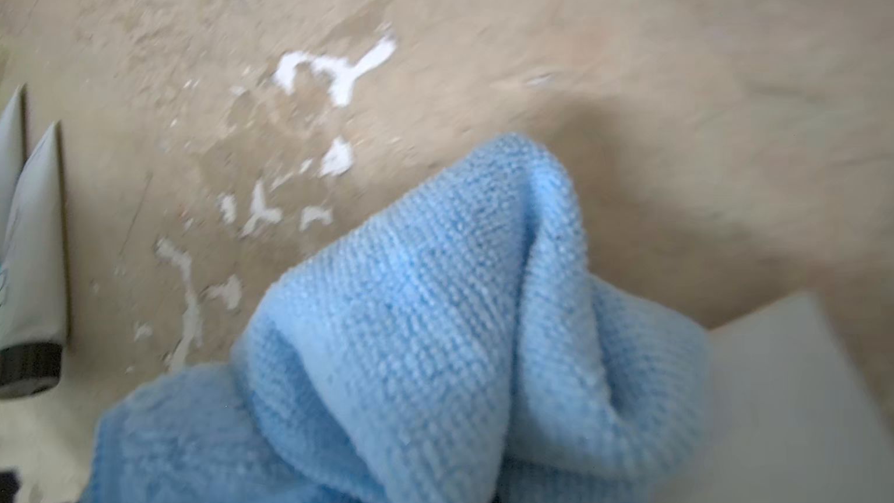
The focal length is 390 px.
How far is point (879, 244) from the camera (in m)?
0.08
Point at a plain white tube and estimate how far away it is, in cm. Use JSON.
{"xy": [27, 333], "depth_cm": 20.7}
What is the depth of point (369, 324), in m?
0.07
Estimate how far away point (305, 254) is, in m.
0.15
